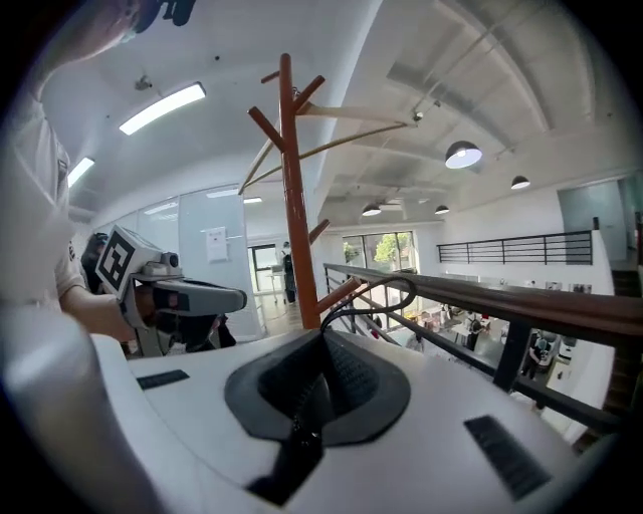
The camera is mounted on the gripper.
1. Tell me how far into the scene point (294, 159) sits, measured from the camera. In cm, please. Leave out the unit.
23.6
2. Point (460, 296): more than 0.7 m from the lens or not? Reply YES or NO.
NO
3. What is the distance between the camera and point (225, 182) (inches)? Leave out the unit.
79.4
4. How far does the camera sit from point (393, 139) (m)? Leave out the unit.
2.579
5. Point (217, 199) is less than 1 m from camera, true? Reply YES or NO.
NO
